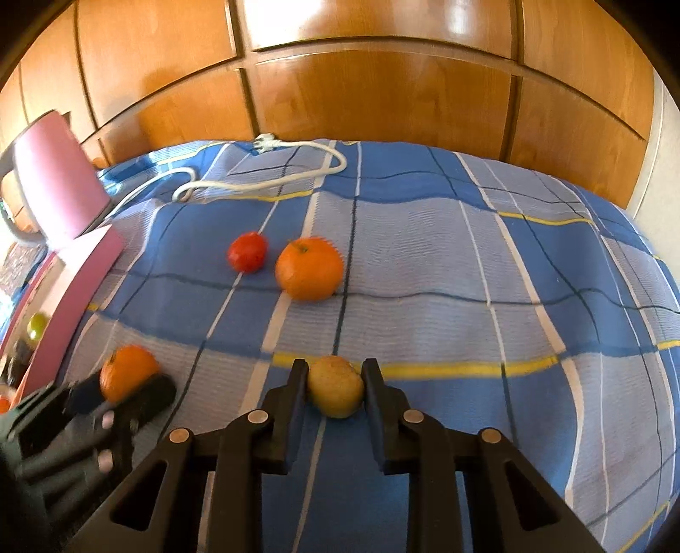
- depth of the small yellow fruit @ 336,386: 10 centimeters
- nearer to lens (the spot at pixel 485,203 / the spot at pixel 327,400): the spot at pixel 327,400
- range to the spot at pixel 545,235: 18 centimeters
- the spot at pixel 367,380 distance to camera: 10 centimeters
